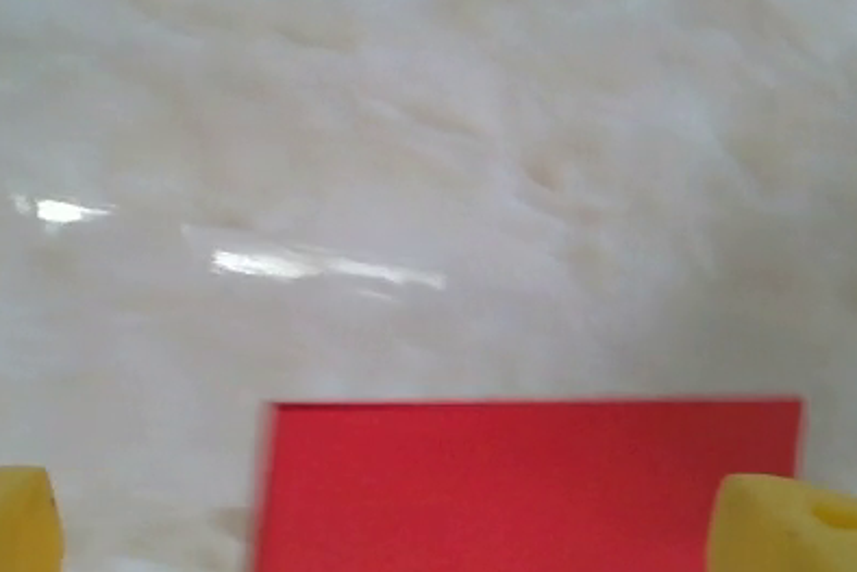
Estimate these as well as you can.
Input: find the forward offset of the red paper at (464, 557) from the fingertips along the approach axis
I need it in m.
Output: 0.093 m
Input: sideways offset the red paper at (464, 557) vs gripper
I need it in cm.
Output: 2.1 cm to the right
